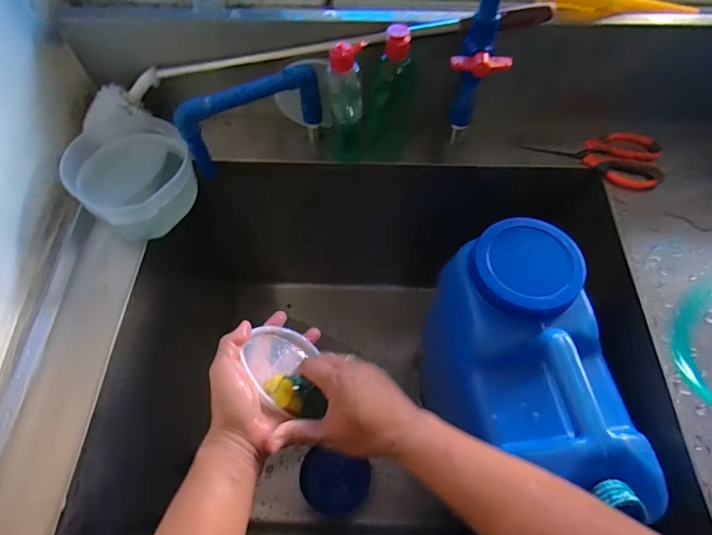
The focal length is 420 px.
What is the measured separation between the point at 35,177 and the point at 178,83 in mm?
226

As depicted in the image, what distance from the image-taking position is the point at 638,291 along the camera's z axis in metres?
0.506

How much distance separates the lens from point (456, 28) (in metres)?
0.496

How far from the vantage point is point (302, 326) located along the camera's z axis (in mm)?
882

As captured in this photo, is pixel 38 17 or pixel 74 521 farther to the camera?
pixel 38 17

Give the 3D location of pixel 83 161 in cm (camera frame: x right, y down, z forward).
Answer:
(-33.5, -13.0, 51.9)

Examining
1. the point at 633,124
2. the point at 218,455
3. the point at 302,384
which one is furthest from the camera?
the point at 633,124

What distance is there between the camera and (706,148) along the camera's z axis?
0.649 m

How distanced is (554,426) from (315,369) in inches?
10.25

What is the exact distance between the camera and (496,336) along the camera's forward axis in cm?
47.1

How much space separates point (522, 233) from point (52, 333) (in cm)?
54.8

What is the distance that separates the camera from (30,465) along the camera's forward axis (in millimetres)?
411

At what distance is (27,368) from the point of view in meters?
0.456

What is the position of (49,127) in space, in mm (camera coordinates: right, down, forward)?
(-388, -177, 534)

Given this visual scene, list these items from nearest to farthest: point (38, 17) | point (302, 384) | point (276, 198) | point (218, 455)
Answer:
point (218, 455), point (302, 384), point (38, 17), point (276, 198)

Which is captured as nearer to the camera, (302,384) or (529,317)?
(302,384)

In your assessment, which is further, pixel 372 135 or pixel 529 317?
pixel 372 135

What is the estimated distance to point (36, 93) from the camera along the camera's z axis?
0.514m

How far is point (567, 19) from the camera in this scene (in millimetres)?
525

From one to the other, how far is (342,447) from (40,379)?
341 millimetres

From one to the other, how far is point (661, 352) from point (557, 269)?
0.146 m

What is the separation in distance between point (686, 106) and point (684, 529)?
23.04 inches

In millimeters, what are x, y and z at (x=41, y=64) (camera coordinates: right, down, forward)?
(-386, -249, 518)
